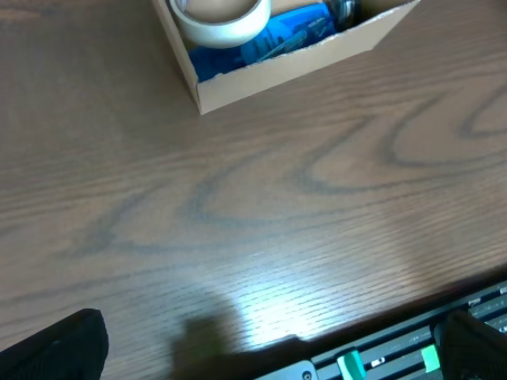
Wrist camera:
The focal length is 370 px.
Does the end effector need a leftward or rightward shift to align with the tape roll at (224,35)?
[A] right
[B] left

[B]

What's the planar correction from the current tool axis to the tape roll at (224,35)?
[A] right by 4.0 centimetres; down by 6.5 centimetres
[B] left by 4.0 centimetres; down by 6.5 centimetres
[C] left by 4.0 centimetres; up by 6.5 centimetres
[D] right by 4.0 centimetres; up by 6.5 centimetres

[C]

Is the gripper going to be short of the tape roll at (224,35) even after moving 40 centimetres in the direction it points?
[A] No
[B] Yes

[A]

